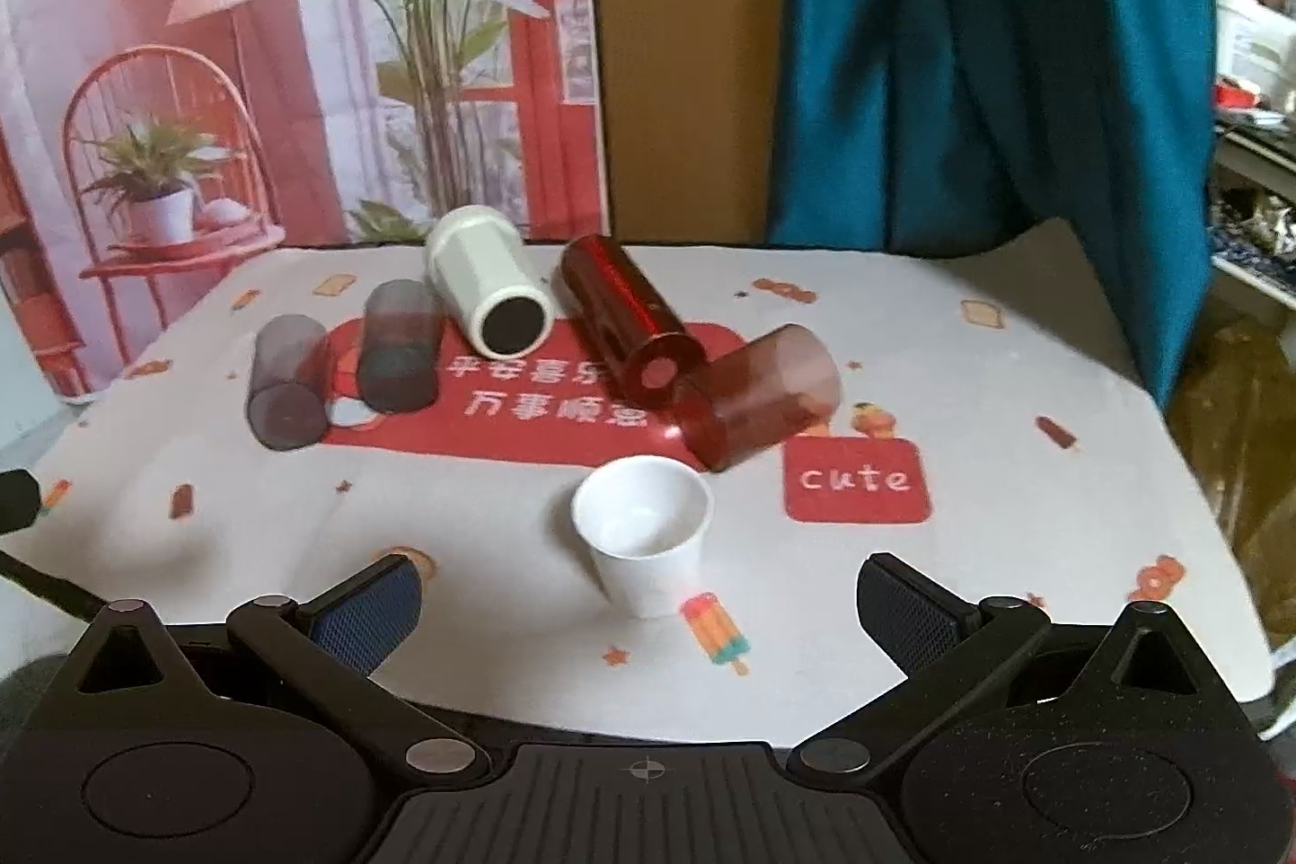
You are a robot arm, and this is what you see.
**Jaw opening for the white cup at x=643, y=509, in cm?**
Around 6.4 centimetres.

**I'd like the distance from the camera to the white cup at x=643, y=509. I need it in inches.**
Around 14.0 inches.

